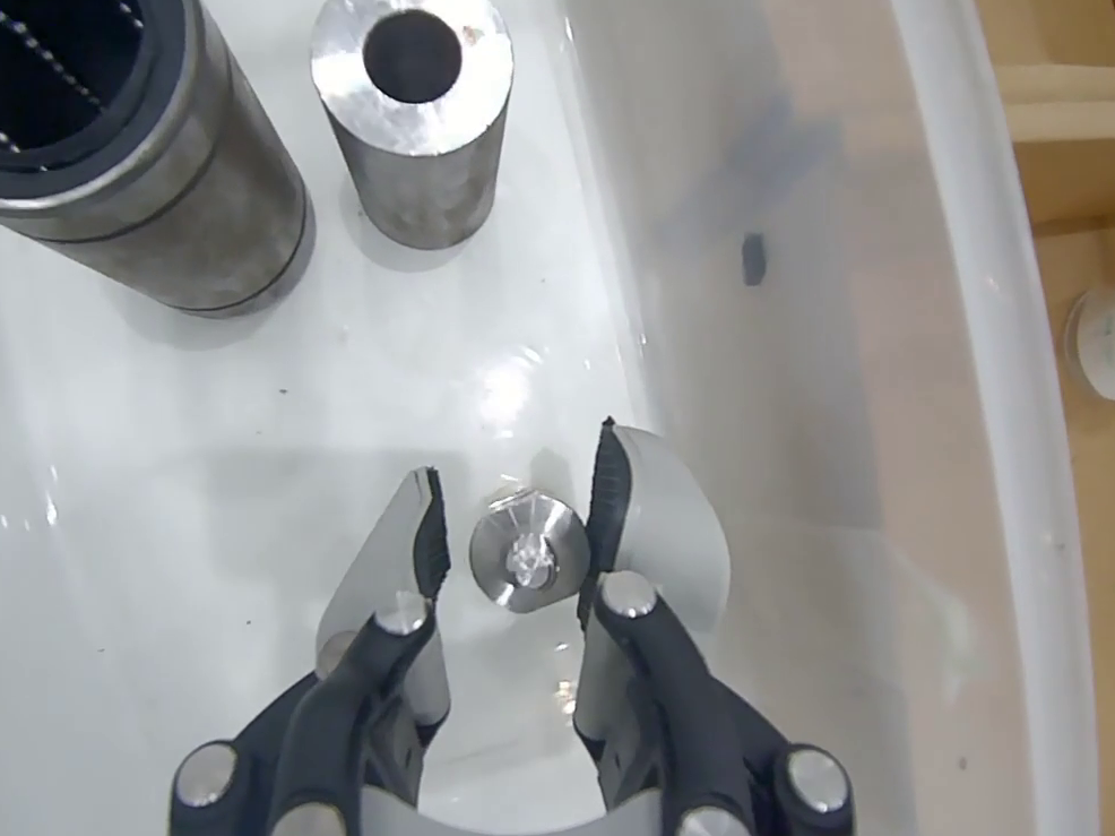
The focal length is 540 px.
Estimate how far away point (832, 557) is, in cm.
10.5
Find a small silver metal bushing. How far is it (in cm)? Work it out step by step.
Location: (411, 46)
Edges: (336, 136), (513, 67)
Size in the image = √((513 - 336)² + (136 - 67)²) = 190 px
True size ≈ 3.6 cm
Depth = focal length · true size / size in the image = 540 · 3.6 / 190 = 10.2 cm
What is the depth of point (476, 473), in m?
0.156
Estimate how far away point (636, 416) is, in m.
0.161
